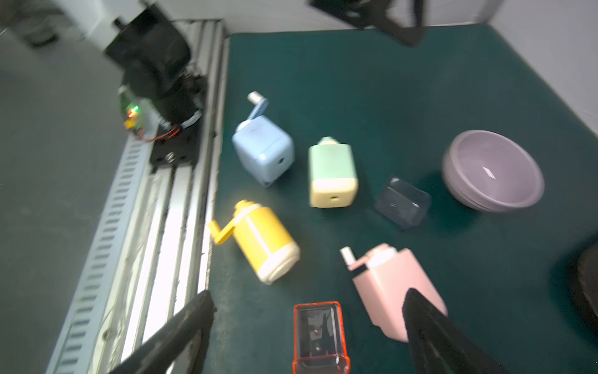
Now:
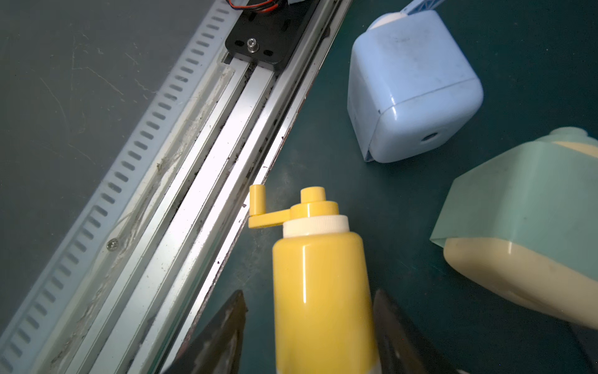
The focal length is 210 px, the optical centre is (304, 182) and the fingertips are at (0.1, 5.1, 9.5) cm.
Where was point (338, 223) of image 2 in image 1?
[257, 205]
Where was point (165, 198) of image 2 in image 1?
[141, 279]
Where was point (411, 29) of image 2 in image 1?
[255, 125]
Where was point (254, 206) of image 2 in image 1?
[213, 231]
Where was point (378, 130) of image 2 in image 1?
[259, 167]
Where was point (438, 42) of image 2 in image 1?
[266, 126]
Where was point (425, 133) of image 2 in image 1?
[278, 159]
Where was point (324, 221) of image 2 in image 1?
[250, 207]
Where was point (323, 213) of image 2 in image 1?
[249, 205]
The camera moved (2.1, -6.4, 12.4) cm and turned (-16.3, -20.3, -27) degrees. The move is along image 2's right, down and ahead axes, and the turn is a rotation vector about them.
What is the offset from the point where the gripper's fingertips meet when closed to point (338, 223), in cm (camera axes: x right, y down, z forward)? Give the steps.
Match in image 1: (257, 205)
Lens distortion: small
Corrected for the turn = (257, 205) rotated by (16.3, 20.3, 27) degrees = (339, 140)
Shift in y = 140 - 223 = -83 px
Pixels from centre = 140 - 182 = -42 px
Depth = (focal length · move down - pixels from centre · move ahead) / shift = (210 · (-6.4) - (-42) · 12.4) / (-83) = (-1344 - (-520.8)) / (-83) = -823.2 / (-83) = 9.9 cm
Right of the camera = (x - centre x) · depth / focal length = (338 - 304) · 9.9 / 210 = 1.6 cm
Down from the camera = (y - centre y) · depth / focal length = (223 - 182) · 9.9 / 210 = 1.9 cm
Offset = (right, down, depth) - fingertips = (1.6, 1.9, 9.9) - (0.1, 5.1, 9.5) = (1.5, -3.2, 0.4) cm
Between the fingers? no
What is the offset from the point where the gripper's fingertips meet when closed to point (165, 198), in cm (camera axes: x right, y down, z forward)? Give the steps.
Match in image 1: (141, 279)
Lens distortion: small
Corrected for the turn = (141, 279) rotated by (16.3, 20.3, 27) degrees = (232, 154)
Shift in x = 232 - 165 = 67 px
Pixels from centre = 232 - 304 = -72 px
Depth = (focal length · move right - pixels from centre · move ahead) / shift = (210 · 2.1 - (-72) · 12.4) / 67 = (441 - (-892.8)) / 67 = 1333.8 / 67 = 19.9 cm
Right of the camera = (x - centre x) · depth / focal length = (165 - 304) · 19.9 / 210 = -13.2 cm
Down from the camera = (y - centre y) · depth / focal length = (198 - 182) · 19.9 / 210 = 1.5 cm
Offset = (right, down, depth) - fingertips = (-13.2, 1.5, 19.9) - (0.1, 5.1, 9.5) = (-13.3, -3.6, 10.4) cm
Between the fingers? no
